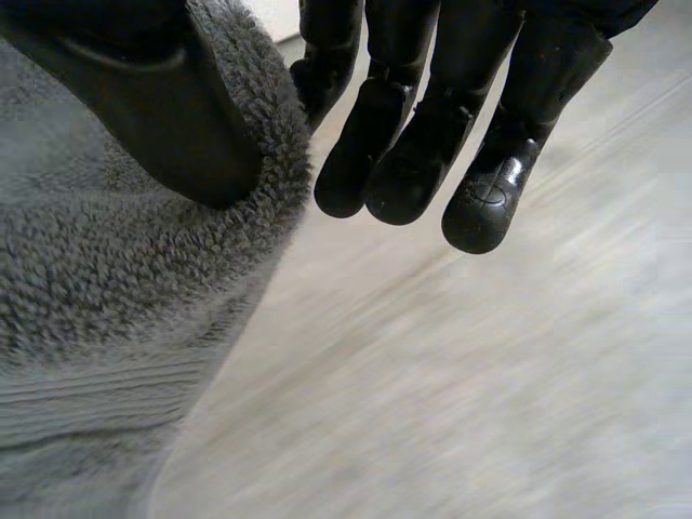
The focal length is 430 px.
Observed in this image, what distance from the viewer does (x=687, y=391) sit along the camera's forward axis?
21.21 inches

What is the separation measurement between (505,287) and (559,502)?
0.27m

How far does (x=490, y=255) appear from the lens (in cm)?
63.8

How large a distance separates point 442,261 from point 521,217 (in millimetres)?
158

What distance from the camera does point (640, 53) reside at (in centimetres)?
87.2

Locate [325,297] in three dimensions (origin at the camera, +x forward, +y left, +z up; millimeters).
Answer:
(599, 23, -59)

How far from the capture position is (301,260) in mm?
630

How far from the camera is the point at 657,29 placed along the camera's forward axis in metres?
0.91

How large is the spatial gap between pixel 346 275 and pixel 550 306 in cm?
29.2

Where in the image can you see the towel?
(98, 281)

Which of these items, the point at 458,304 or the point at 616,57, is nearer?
the point at 458,304

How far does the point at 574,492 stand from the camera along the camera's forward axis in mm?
484

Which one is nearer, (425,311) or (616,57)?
(425,311)

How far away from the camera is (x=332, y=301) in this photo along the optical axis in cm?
59.7

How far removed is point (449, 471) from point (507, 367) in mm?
153

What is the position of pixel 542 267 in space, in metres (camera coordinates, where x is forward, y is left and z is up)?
(0.629, -0.296, -0.017)

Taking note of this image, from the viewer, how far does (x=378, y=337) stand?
57.1 cm
